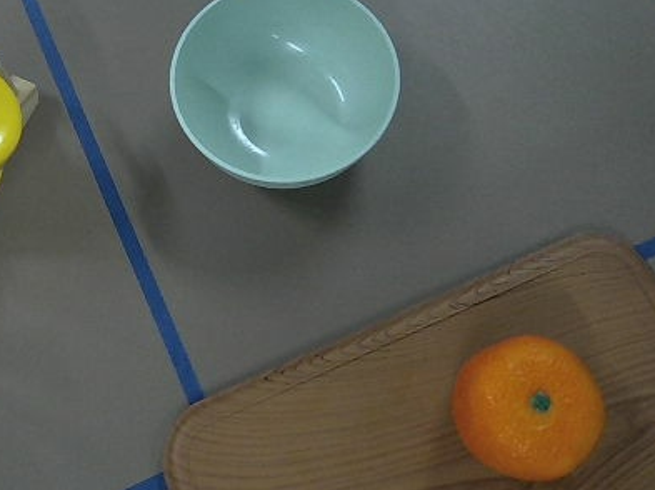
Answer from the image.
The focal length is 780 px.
Q1. How wide is the orange, for grasping purposes in millimeters? Tell me briefly.
A1. It measures about 70 mm.

Q2. What's the depth to the orange in millimeters? Tell me briefly.
A2. 374 mm.

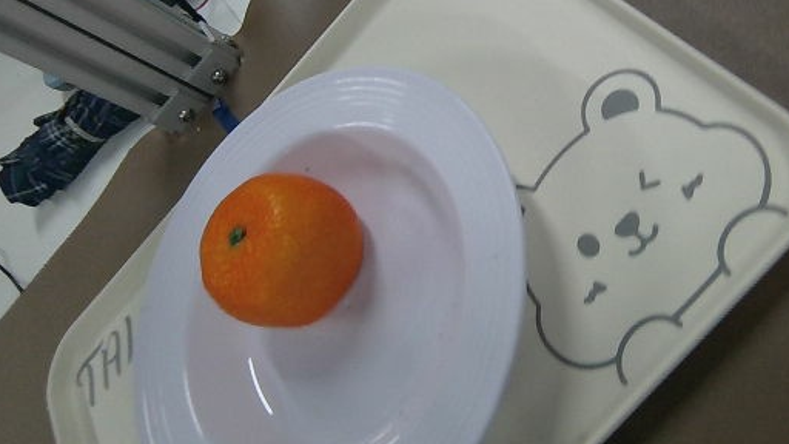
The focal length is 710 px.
Q3. What's the depth to the orange in millimeters? Tell me briefly.
A3. 313 mm.

